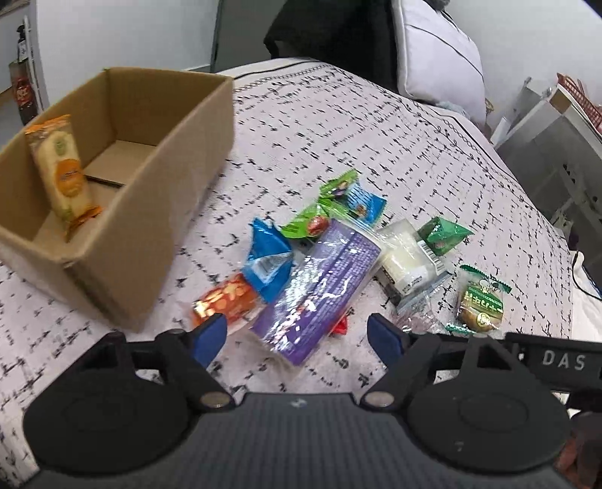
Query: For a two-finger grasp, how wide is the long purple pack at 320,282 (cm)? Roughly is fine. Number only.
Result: 4
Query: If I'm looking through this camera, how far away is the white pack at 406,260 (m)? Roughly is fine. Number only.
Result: 0.21
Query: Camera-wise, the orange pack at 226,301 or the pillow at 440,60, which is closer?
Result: orange pack
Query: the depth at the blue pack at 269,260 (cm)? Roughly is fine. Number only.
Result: 19
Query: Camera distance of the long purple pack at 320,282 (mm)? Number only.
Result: 170
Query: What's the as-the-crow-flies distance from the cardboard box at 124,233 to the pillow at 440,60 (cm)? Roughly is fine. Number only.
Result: 62
